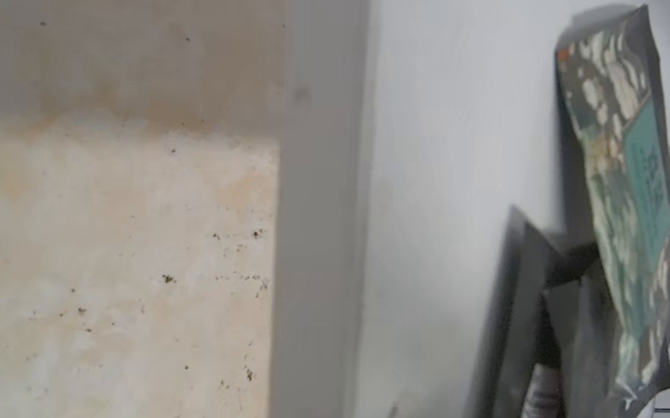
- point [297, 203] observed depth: 64 millimeters.
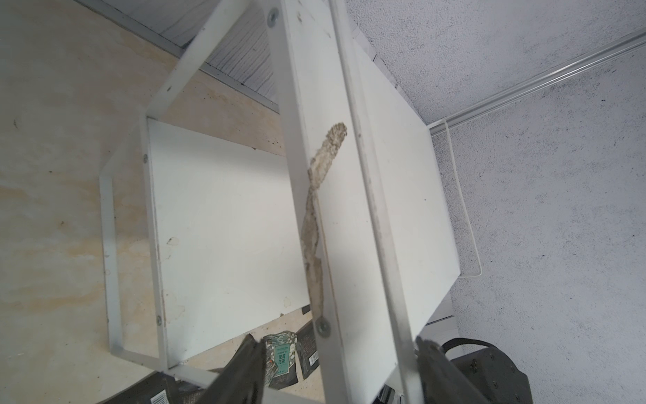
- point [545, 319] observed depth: 602 millimeters.
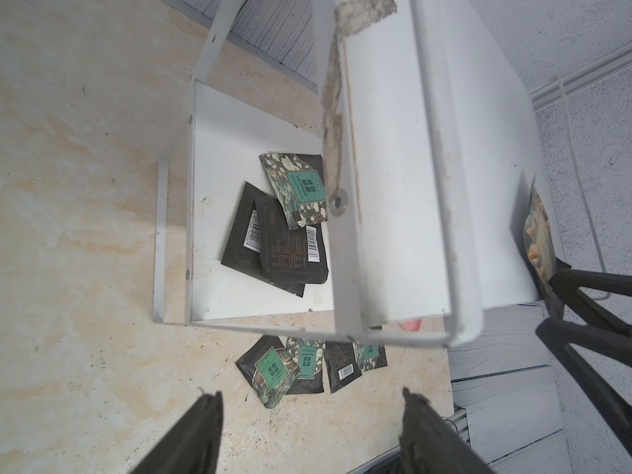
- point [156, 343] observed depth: 307 millimeters.
